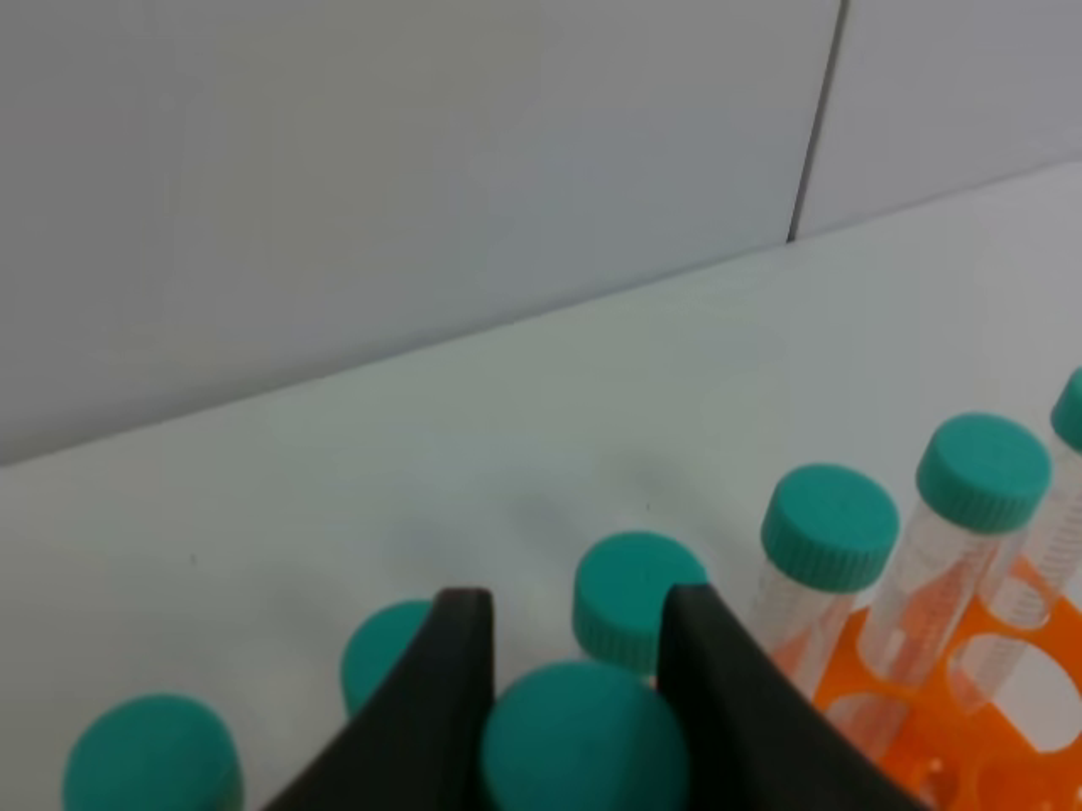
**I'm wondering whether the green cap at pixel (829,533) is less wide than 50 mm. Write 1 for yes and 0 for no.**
1

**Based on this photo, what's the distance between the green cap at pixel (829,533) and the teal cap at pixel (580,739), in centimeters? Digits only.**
9.0

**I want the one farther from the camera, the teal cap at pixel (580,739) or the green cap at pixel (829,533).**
green cap

